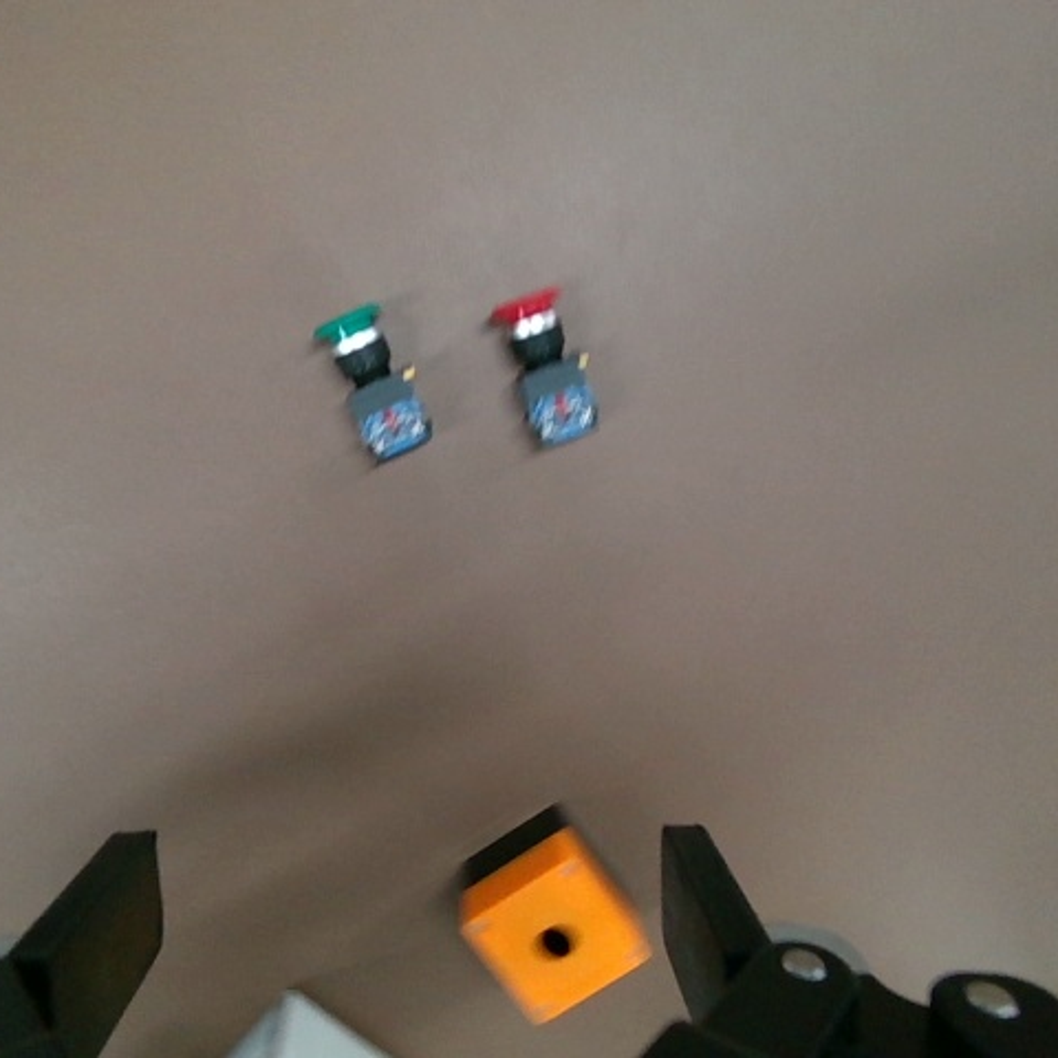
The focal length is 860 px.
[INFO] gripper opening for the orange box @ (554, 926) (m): 0.082
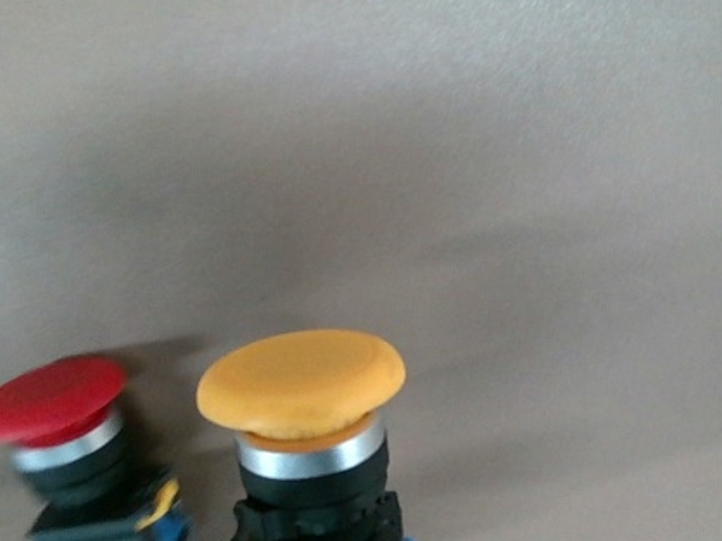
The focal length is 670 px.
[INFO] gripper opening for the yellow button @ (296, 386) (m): 0.038
